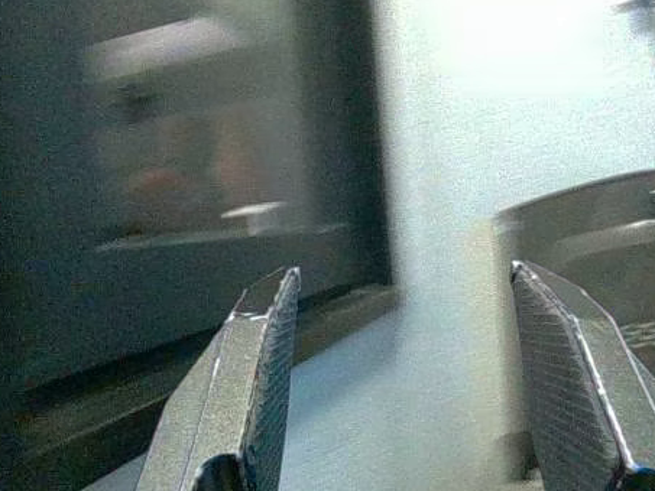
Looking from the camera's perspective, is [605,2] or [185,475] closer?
[185,475]

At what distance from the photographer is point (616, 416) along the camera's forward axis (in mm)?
71

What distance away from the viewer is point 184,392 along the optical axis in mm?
79

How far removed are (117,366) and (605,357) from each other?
280 mm

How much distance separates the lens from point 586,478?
7.4 cm

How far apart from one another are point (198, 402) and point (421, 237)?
2.396 ft

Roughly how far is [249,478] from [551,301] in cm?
5.2

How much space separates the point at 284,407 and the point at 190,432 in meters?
0.024

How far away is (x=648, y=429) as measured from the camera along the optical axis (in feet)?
0.228

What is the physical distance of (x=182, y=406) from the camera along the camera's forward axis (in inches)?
3.02

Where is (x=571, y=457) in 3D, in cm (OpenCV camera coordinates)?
(3.2, 2.8, 7.8)

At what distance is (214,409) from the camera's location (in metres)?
0.075

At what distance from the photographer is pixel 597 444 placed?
0.233 feet

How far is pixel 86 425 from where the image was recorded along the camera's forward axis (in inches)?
10.72

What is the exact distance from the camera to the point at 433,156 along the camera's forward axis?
2.623 feet

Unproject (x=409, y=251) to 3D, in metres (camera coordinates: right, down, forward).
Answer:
(0.111, 0.008, 0.793)

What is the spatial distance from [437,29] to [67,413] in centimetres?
68.1

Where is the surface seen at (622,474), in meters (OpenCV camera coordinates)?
(0.033, 0.025, 0.066)

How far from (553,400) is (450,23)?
2.519 feet
